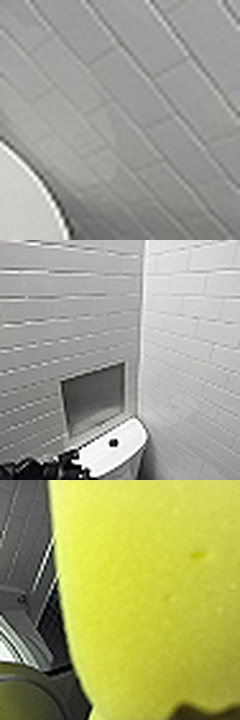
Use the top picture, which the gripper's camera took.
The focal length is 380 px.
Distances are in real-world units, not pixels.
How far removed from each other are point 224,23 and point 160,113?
18.1cm

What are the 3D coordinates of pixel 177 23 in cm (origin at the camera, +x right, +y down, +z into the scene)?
(7.9, -13.6, 55.3)

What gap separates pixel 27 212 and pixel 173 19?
0.47 meters

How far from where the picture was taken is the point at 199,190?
733 mm

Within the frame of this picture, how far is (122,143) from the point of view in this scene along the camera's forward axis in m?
0.72

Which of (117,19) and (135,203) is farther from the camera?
(135,203)

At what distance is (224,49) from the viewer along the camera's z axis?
1.829 ft

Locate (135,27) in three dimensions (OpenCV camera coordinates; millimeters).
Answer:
(21, -137, 576)

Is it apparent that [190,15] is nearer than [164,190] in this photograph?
Yes

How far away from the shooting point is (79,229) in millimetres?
921

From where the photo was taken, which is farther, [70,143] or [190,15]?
[70,143]

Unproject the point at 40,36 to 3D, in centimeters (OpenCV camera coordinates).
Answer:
(-13.3, -14.0, 62.9)

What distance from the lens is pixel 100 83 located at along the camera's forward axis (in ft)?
2.13

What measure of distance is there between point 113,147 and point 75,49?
20.7 cm

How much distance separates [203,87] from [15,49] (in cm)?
32.4

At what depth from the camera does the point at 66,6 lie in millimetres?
584

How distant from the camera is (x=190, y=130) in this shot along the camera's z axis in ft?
2.15

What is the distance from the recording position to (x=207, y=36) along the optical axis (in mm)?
553

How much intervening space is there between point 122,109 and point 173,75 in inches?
4.51

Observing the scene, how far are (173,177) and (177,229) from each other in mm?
144

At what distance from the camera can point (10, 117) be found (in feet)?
2.51
